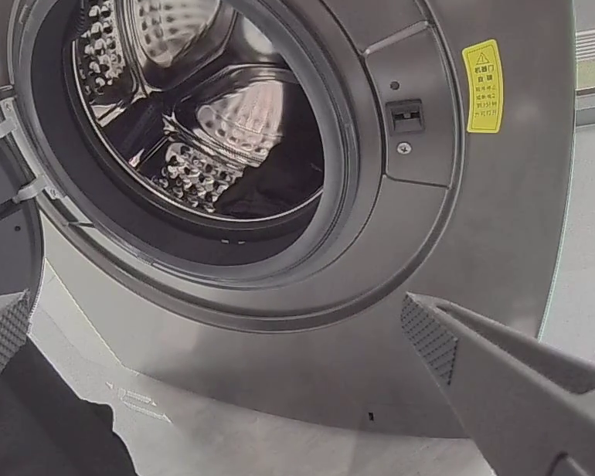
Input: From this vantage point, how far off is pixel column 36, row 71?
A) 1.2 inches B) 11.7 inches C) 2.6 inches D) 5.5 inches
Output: B) 11.7 inches
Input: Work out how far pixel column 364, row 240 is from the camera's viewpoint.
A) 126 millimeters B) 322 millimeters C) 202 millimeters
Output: B) 322 millimeters
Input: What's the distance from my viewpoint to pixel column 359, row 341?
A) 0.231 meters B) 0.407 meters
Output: B) 0.407 meters
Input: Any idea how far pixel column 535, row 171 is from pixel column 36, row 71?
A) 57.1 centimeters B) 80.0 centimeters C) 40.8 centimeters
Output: C) 40.8 centimeters
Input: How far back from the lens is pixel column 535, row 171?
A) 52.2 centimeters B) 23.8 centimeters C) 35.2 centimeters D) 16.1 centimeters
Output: B) 23.8 centimeters
